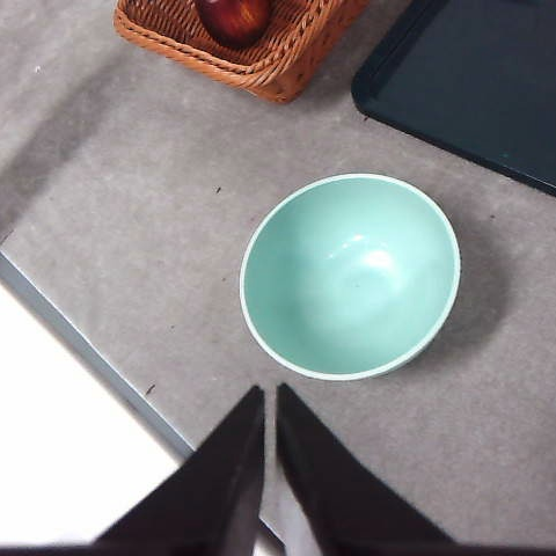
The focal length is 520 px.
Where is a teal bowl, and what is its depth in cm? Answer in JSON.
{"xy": [349, 271], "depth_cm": 33.6}
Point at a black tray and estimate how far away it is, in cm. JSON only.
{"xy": [514, 86], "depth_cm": 34.5}
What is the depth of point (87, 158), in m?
0.474
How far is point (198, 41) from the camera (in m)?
0.466
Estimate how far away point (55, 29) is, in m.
0.573
